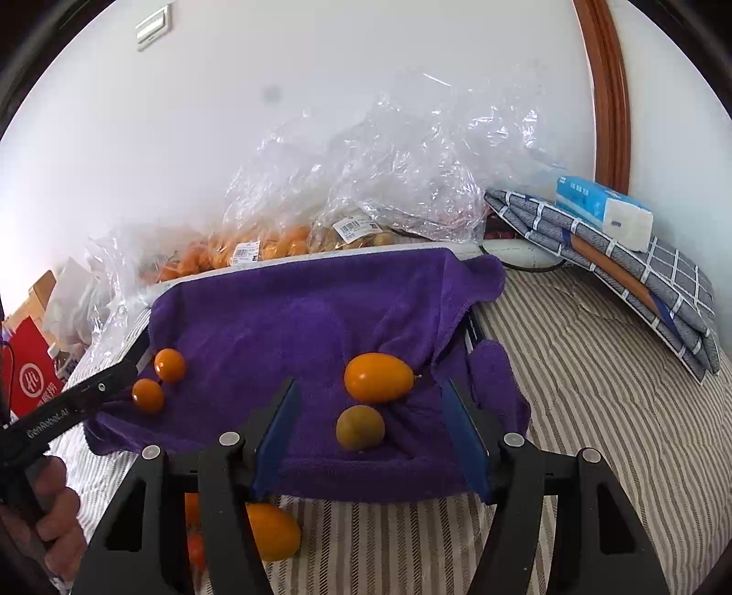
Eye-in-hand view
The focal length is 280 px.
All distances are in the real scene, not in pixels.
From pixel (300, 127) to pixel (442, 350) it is 37.4 centimeters.
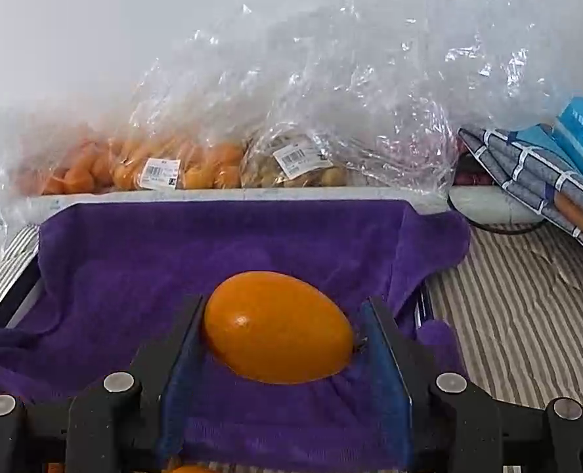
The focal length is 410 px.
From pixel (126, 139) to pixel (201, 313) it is 43.7 centimeters.
